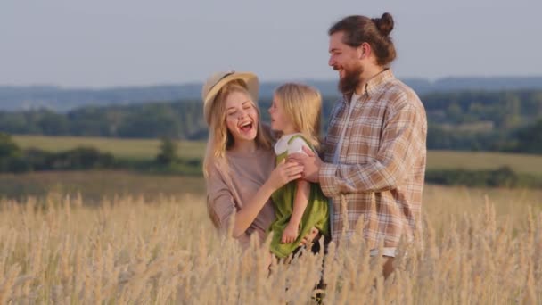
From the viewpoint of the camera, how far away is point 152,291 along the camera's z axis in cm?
943

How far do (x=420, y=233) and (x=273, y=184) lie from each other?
166cm

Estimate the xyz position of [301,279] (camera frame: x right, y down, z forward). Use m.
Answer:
(0.09, 0.38, 5.09)

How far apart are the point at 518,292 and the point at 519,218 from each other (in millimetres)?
11929

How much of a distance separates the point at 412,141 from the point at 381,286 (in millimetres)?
3483

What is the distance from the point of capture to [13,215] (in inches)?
699

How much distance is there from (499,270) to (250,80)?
333 cm

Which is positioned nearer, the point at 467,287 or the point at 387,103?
the point at 467,287

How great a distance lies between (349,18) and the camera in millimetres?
8484

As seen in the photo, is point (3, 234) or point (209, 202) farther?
point (3, 234)

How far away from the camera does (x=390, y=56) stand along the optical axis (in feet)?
28.3

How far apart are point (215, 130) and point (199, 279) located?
3.92 m

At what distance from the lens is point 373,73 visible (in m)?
8.56

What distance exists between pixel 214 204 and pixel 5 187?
53234 millimetres

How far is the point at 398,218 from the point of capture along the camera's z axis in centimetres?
837

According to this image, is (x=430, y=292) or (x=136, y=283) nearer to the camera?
(x=136, y=283)

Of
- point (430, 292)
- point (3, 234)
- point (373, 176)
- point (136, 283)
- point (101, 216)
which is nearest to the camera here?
point (136, 283)

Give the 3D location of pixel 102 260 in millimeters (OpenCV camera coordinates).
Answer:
(-519, 333, 5258)

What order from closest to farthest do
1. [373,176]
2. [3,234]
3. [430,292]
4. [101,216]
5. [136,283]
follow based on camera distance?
[136,283] → [430,292] → [373,176] → [3,234] → [101,216]

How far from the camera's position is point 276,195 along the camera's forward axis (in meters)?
8.74

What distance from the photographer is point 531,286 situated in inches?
195

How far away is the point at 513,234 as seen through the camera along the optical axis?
19.8 m

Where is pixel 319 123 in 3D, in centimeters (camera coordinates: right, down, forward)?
(25, -15, 883)
